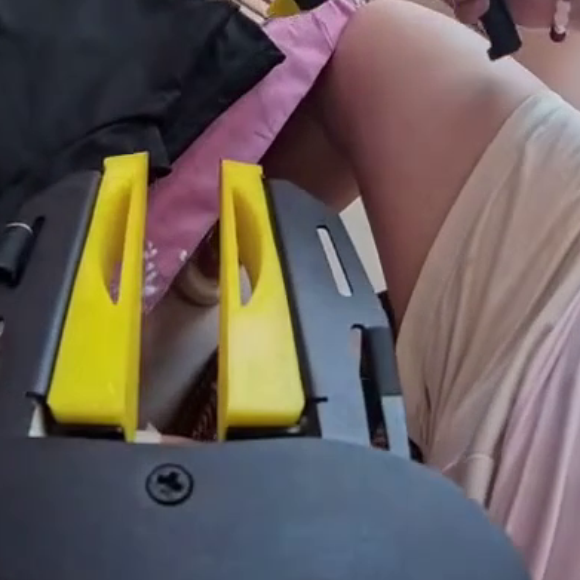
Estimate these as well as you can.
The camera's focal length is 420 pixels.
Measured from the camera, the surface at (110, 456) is 55 millimetres away.
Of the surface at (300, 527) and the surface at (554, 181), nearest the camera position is the surface at (300, 527).
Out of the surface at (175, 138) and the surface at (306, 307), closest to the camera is the surface at (306, 307).
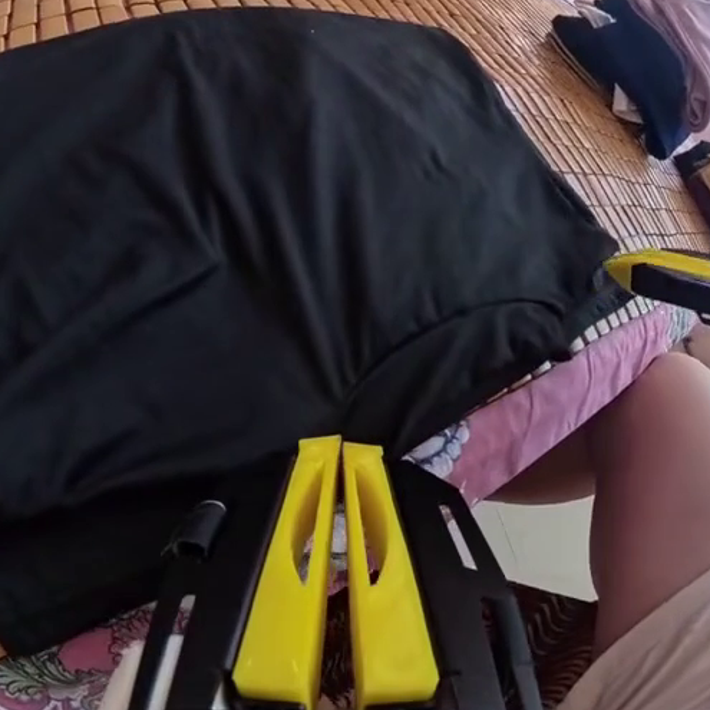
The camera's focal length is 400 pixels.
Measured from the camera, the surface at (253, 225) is 178 millimetres away.
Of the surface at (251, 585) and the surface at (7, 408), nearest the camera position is the surface at (251, 585).
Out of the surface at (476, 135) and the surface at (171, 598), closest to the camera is the surface at (171, 598).
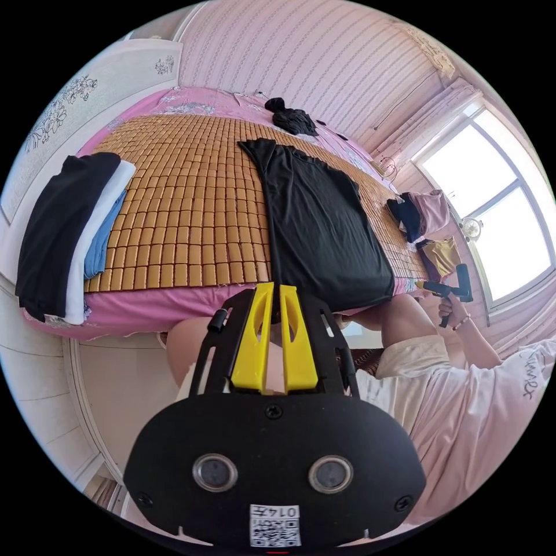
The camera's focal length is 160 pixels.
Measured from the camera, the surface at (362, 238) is 457 millimetres away.
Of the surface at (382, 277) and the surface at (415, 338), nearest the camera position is the surface at (415, 338).
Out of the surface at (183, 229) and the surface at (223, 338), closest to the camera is the surface at (223, 338).
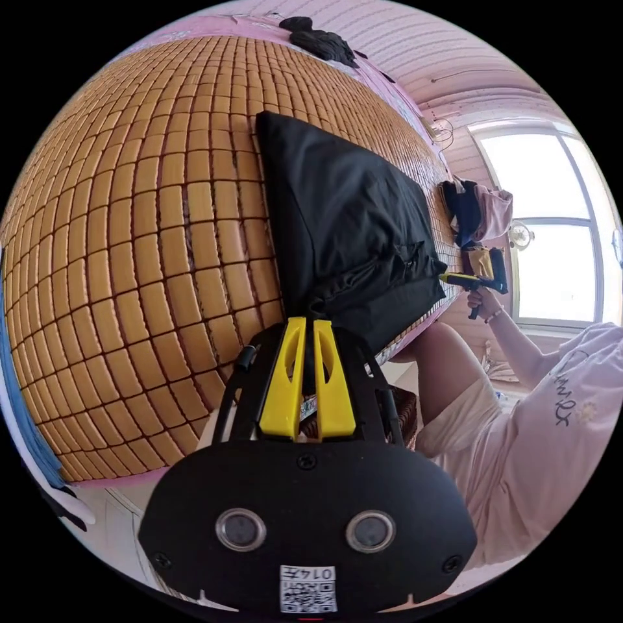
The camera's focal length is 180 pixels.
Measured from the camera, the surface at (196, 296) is 118 millimetres away.
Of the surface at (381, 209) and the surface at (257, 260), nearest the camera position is the surface at (257, 260).
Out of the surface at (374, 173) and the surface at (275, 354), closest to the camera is the surface at (275, 354).
